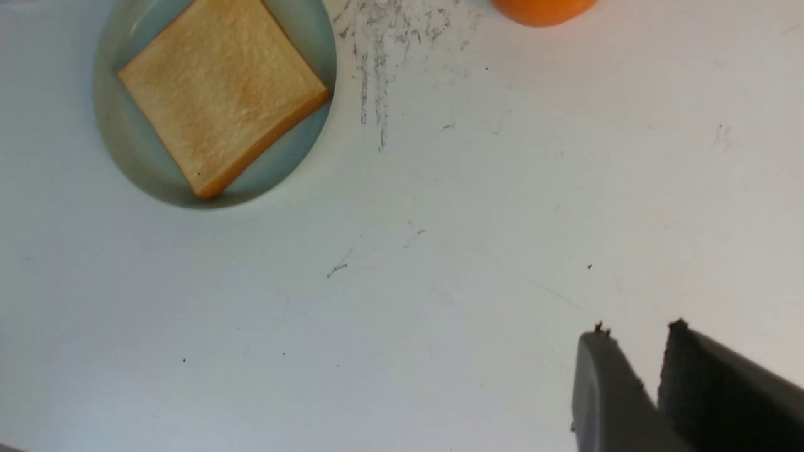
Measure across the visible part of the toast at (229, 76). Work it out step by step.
True size ≈ 11.6 cm
Endpoints: (159, 137), (283, 31)
Apparent size = √((283 - 159)² + (137 - 31)²) = 163 px
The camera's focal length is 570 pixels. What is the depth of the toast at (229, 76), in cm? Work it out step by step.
Depth = focal length × true size / apparent size = 570 × 11.6 / 163 = 40.6 cm
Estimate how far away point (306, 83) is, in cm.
37.4
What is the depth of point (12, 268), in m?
0.445
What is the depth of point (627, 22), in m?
0.353
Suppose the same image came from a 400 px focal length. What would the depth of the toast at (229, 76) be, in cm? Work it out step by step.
Depth = focal length × true size / apparent size = 400 × 11.6 / 163 = 28.5 cm
